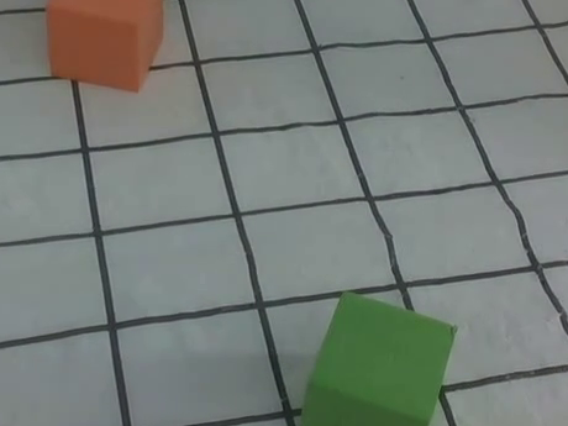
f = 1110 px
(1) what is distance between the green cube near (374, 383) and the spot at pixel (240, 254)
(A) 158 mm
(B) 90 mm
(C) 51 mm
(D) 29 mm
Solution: (B)
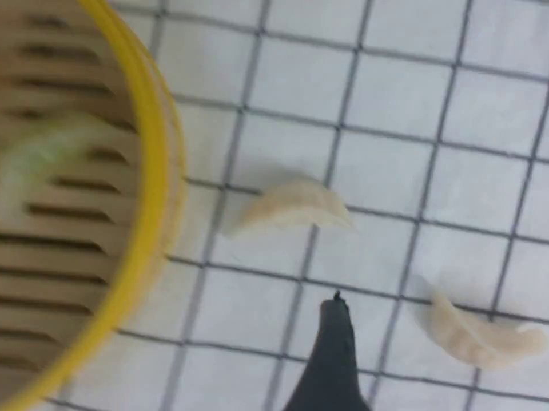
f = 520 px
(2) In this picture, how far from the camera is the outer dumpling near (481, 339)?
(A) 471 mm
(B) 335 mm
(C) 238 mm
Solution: (C)
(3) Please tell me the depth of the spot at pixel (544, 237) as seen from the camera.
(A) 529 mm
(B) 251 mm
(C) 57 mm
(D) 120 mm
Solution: (B)
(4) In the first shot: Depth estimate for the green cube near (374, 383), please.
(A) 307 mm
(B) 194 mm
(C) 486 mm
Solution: (A)
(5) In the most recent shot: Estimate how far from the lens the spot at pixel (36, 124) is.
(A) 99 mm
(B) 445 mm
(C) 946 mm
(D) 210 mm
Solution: (D)
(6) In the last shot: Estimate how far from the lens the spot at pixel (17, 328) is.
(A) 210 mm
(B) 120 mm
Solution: (A)
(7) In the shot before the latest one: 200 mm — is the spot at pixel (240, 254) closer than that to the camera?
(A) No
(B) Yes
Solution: (A)
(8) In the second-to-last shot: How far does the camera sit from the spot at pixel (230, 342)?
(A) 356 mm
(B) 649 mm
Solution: (A)
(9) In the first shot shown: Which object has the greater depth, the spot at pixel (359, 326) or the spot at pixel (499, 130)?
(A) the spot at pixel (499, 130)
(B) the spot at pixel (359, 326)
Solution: (A)
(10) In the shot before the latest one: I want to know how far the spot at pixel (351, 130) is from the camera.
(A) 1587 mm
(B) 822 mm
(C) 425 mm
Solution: (C)
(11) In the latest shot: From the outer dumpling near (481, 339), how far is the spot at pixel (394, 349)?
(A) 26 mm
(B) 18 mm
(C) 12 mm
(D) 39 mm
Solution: (D)
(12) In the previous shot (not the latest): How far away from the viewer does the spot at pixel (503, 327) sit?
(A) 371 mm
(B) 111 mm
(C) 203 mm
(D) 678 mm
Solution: (A)
